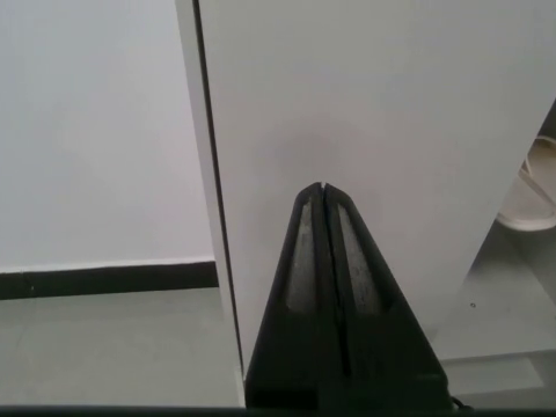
Say the depth of point [500, 67]. Reply in plain English. -> Close to 23.1 cm.
Which is the closer of the two, point [228, 203] or point [73, 286]? Reply in plain English. -> That would be point [228, 203].
Compute the norm of the vector from point [500, 67] to point [228, 203]. Reply in plain English. -> About 19.8 cm apart.
Quick one: depth of point [356, 108]? Reply in plain English. -> About 23.9 cm.
What depth does the camera see point [314, 57] at? Reply in plain English. -> I'd estimate 21.6 cm.
Estimate how far from the lens point [255, 140] is. Reply in plain English. -> 24.5 cm from the camera.
How much distance separates the camera from point [184, 359]? Reply in plain English. -> 63.6 cm from the camera.
